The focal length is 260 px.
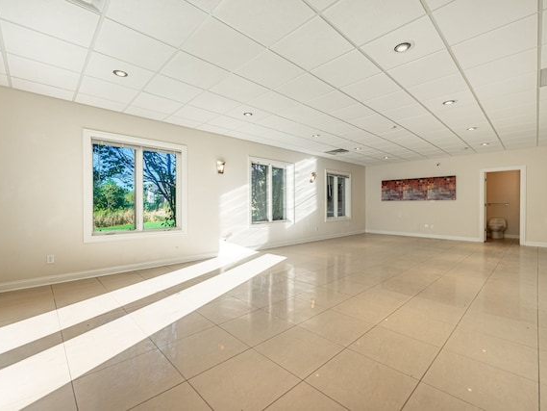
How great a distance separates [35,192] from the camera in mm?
3936

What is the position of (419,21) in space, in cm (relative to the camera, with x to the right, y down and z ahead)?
(129, -162, 224)

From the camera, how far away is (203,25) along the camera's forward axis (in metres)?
2.37

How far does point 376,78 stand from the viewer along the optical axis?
328cm

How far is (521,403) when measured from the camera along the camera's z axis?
1544mm

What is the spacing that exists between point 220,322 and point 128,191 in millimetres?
3473

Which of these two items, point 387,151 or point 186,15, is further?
point 387,151

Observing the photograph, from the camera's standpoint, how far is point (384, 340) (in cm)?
230

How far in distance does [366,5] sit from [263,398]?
2.99 meters

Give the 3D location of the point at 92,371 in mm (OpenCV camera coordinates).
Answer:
(-1338, 1226, 1948)

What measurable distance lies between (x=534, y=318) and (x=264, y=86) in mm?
4154

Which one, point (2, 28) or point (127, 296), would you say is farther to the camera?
point (127, 296)

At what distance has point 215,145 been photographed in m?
5.95

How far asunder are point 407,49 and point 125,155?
4773mm

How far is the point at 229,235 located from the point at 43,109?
3.91m

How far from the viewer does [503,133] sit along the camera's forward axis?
18.8ft

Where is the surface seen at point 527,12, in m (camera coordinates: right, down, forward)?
(2.12, -1.61, 2.11)

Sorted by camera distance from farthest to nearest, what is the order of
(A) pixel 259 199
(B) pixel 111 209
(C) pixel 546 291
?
1. (A) pixel 259 199
2. (B) pixel 111 209
3. (C) pixel 546 291

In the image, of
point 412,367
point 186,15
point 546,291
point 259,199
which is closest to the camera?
point 412,367

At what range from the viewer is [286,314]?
9.44 feet

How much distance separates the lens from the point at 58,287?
392 cm

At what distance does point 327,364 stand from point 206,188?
456 cm

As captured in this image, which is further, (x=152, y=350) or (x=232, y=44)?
(x=232, y=44)
